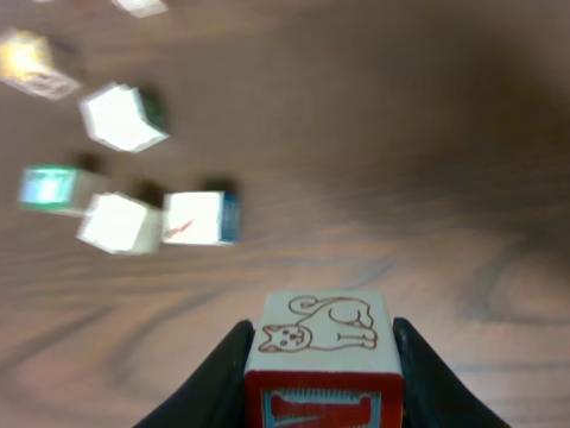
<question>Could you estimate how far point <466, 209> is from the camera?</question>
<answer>It's 22.2 cm away.</answer>
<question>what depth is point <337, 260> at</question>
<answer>About 23.9 cm.</answer>
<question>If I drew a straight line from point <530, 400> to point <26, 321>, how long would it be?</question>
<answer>About 33.7 cm.</answer>
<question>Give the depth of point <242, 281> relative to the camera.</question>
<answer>Its depth is about 25.4 cm.</answer>
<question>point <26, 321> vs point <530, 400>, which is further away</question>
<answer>Probably point <26, 321>.</answer>
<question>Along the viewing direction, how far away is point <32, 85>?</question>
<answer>Its depth is about 30.6 cm.</answer>
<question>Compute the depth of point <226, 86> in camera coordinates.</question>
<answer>Approximately 28.0 cm.</answer>
